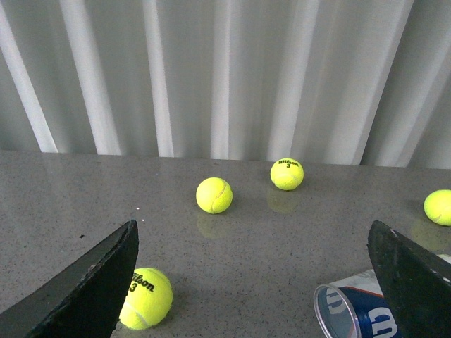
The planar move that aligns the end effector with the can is 11 centimetres right and 17 centimetres down.
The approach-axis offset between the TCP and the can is 9 centimetres.
